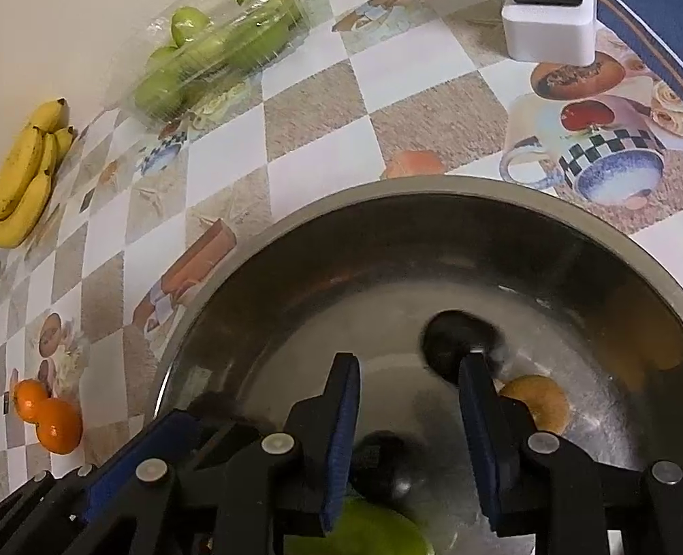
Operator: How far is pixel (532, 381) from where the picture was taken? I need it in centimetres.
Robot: 12.2
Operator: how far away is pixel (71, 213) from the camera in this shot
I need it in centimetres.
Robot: 36.3
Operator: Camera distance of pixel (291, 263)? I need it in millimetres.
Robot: 177
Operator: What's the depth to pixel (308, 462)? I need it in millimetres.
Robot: 80
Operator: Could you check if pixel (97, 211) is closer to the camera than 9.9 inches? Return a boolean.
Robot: False
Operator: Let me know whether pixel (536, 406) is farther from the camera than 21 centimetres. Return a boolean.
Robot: False
